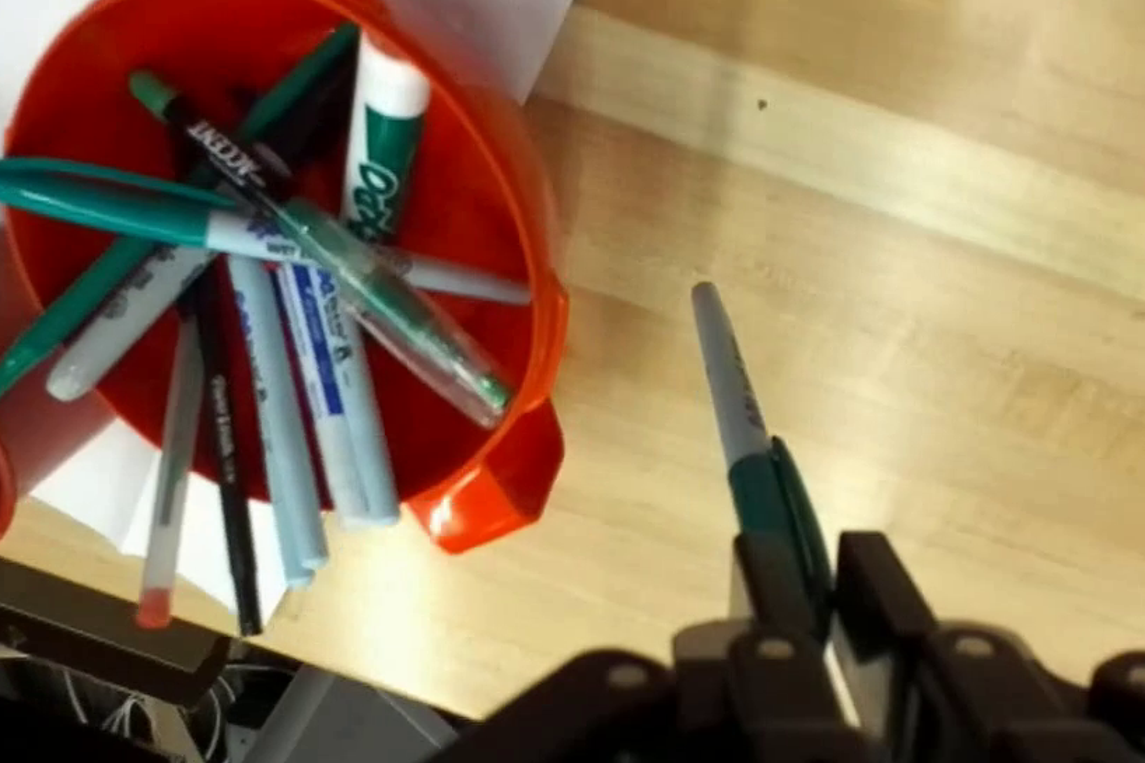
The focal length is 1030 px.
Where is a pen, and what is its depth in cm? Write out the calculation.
Pixel: (416, 332)
Endpoints: (136, 72), (504, 412)
Span in the image = √((504 - 136)² + (412 - 72)²) = 501 px
True span ≈ 12.6 cm
Depth = focal length × true span / span in the image = 1030 × 12.6 / 501 = 25.9 cm
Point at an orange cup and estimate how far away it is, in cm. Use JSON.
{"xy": [223, 38], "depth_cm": 26.7}
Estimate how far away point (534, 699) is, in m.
0.114
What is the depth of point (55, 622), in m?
1.530
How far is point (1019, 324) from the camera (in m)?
0.307
